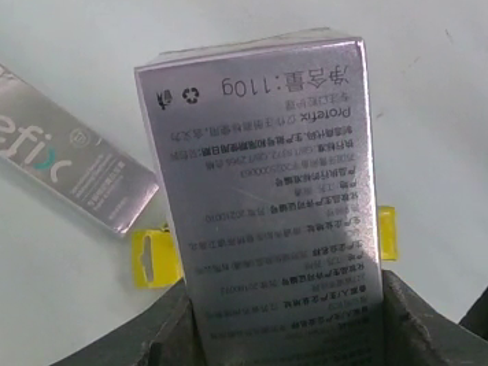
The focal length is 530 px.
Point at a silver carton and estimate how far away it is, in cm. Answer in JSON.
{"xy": [258, 125], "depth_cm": 9.7}
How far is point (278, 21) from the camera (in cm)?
41.2
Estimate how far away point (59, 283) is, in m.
0.34
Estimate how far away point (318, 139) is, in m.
0.10
